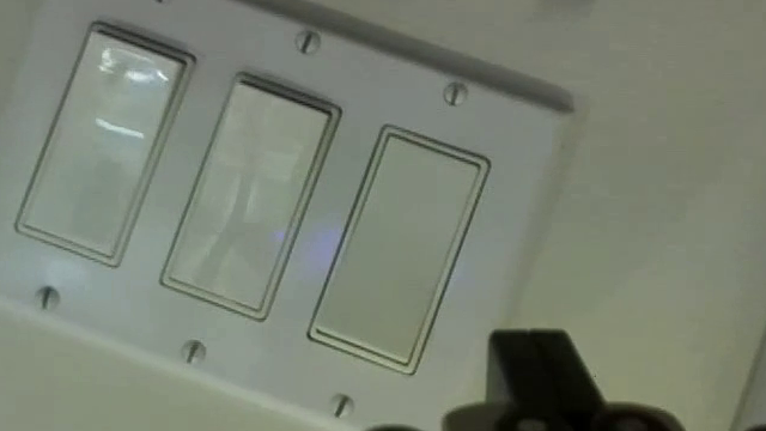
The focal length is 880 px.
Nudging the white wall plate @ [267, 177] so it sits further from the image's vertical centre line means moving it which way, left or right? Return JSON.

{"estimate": "left"}

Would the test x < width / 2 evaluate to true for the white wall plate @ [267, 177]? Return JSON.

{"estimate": "yes"}

